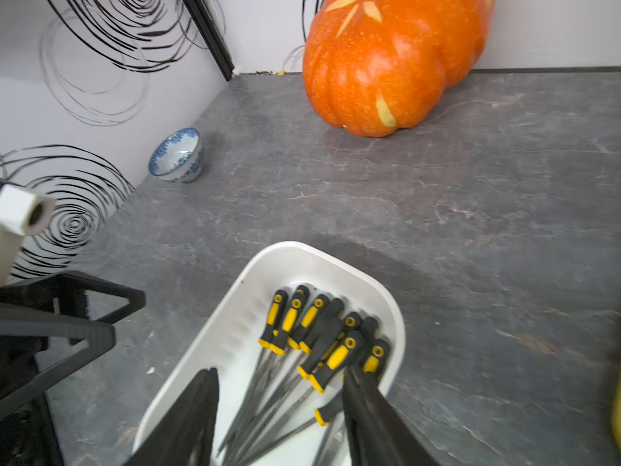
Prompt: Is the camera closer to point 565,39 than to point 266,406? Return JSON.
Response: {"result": false}

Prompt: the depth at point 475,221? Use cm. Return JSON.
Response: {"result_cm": 30.1}

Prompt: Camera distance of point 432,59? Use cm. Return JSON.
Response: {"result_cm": 29.4}

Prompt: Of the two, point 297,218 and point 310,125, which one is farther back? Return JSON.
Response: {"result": "point 310,125"}

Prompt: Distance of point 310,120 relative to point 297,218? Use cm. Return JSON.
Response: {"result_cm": 20.3}

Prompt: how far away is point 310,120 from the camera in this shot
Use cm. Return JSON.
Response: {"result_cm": 47.9}

